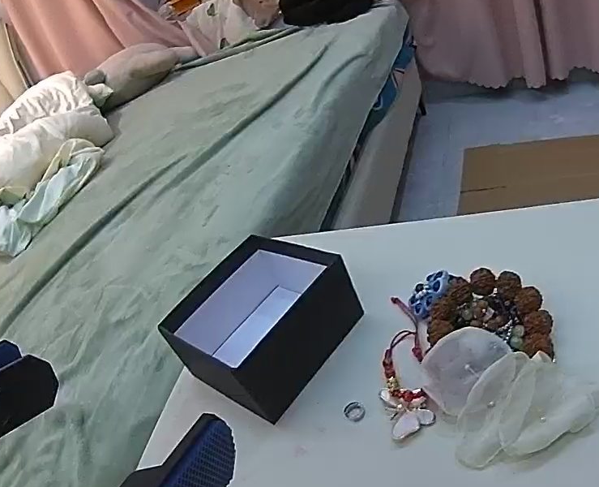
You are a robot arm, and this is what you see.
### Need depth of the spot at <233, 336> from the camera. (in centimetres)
43.2 cm, roughly.

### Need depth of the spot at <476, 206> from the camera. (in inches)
It's about 47.8 in away.

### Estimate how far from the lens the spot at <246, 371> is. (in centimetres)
Approximately 32.2 cm.

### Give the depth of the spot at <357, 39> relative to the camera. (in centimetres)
It's about 119.8 cm away.

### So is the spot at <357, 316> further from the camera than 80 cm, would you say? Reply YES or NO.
NO.

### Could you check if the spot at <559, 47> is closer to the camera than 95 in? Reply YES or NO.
YES.

